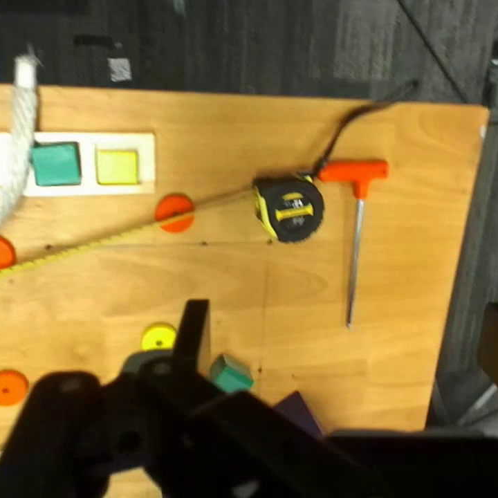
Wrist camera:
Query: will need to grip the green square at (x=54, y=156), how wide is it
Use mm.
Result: The green square at (x=54, y=156): about 37 millimeters.
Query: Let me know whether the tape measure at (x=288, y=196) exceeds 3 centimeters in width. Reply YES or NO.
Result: YES
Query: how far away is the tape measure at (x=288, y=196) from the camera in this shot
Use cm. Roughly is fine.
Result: Around 47 centimeters.
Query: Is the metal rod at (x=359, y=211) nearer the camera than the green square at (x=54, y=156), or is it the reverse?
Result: The green square sits closer.
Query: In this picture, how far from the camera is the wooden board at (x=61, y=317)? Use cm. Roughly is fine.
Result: Roughly 49 centimeters.
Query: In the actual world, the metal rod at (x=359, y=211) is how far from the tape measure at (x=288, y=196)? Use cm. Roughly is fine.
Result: That's roughly 9 centimeters.
